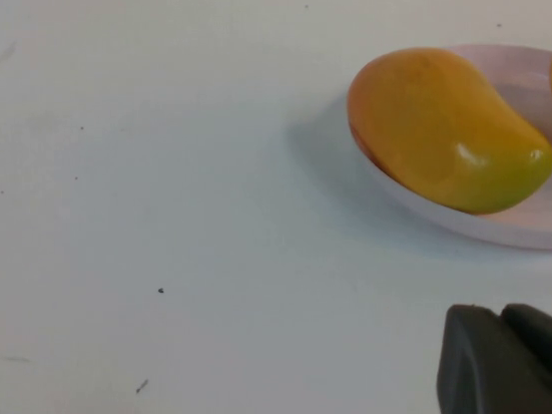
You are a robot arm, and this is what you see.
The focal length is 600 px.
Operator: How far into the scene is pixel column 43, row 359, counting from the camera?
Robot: ~25.4 centimetres
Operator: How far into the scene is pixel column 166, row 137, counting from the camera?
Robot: ~37.4 centimetres
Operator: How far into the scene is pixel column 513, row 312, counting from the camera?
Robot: ~10.9 centimetres
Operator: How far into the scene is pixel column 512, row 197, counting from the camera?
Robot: ~28.2 centimetres
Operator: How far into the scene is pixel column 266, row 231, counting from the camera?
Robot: ~31.2 centimetres
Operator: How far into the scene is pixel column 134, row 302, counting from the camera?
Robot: ~27.6 centimetres
